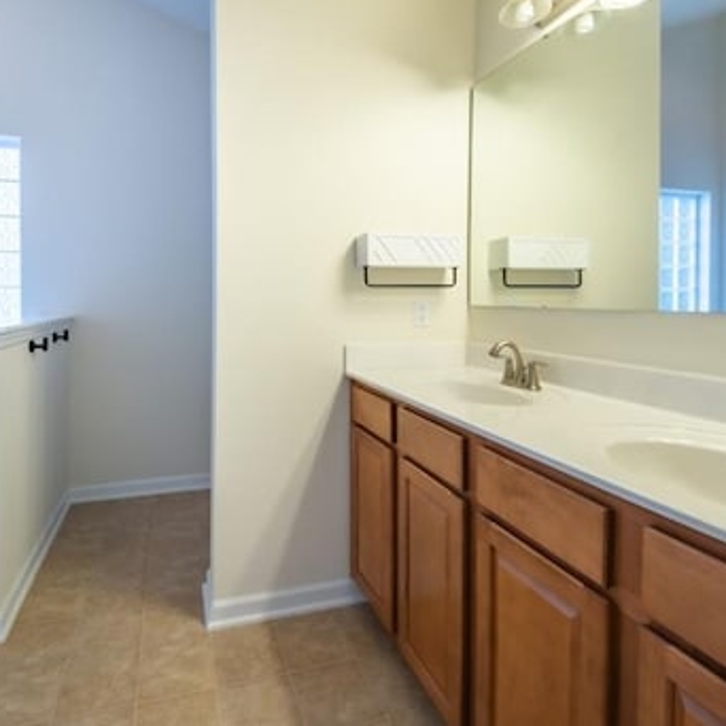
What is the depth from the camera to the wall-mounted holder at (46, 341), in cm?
216.6
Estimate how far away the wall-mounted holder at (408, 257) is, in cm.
176.7
